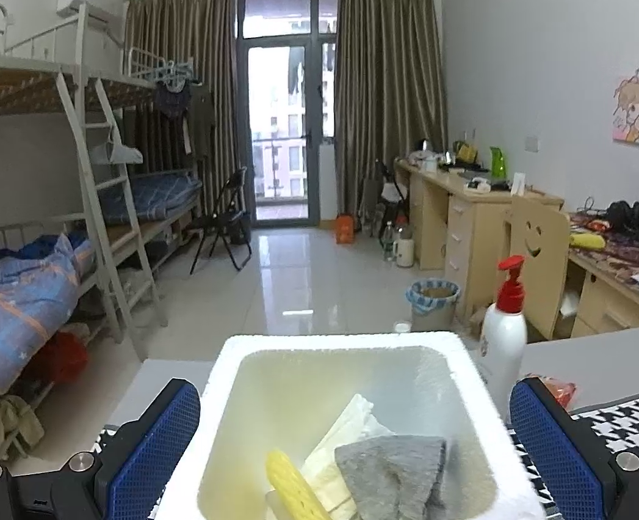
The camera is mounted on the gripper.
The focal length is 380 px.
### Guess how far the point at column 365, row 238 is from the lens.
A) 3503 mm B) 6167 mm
A)

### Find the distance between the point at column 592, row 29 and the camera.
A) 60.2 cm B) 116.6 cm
B)

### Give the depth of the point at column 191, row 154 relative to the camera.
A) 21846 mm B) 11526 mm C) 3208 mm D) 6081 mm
C)

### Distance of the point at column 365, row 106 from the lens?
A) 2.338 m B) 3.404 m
B)

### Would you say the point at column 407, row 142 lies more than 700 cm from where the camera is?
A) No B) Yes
A)

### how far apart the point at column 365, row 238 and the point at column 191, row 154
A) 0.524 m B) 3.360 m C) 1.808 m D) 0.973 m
C)

